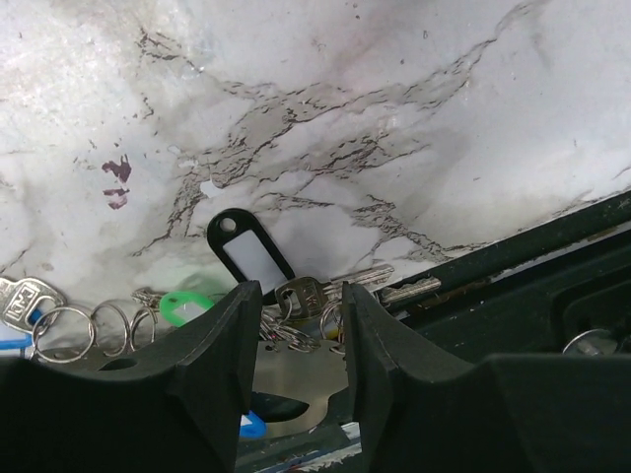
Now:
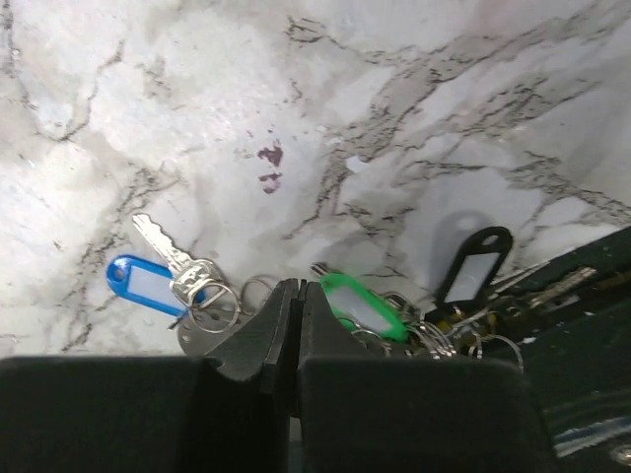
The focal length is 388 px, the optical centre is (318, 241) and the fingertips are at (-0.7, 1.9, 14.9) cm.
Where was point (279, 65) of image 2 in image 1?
[128, 76]
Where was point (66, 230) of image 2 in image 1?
out of view
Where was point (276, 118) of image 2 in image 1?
[124, 132]
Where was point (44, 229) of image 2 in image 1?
out of view
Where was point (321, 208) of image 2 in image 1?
[173, 228]
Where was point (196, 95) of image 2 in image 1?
[23, 91]
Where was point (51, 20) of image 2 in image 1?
out of view
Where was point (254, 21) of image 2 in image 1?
[99, 22]
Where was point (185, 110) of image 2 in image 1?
[8, 106]
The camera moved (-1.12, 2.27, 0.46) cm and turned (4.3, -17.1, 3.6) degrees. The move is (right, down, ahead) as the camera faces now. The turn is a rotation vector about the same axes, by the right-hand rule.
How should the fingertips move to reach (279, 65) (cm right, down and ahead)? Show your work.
In image 1: (128, 76)
Lens distortion: small
Without the rotation = (128, 76) rotated by (-4.3, 17.1, -3.6) degrees = (252, 130)
Disparity in y = 130 - 65 = 65 px
Pixels from centre = 130 - 241 = -111 px
Depth = (focal length * move down - pixels from centre * move ahead) / disparity = (388 * 2.27 - (-111) * 0.46) / 65 = (880.76 - (-51.06)) / 65 = 931.82 / 65 = 14.3 cm
Right of the camera = (x - centre x) * depth / focal length = (279 - 318) * 14.3 / 388 = -1.4 cm
Down from the camera = (y - centre y) * depth / focal length = (65 - 241) * 14.3 / 388 = -6.5 cm
From the fingertips = (right, down, depth) - fingertips = (-1.4, -6.5, 14.3) - (-0.7, 1.9, 14.9) = (-0.7, -8.4, -0.6) cm
Would the fingertips close on that exact spot? no
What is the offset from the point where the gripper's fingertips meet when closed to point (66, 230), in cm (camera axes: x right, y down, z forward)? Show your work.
In image 1: out of view, so can't triangulate
Depth ≈ 18.4 cm
Right of the camera ≈ -12.1 cm
Down from the camera ≈ -0.5 cm
From the fingertips = (right, down, depth) - fingertips = (-12.1, -0.5, 18.4) - (-0.7, 1.9, 14.9) = (-11.4, -2.4, 3.5) cm
Would the fingertips close on that exact spot? no
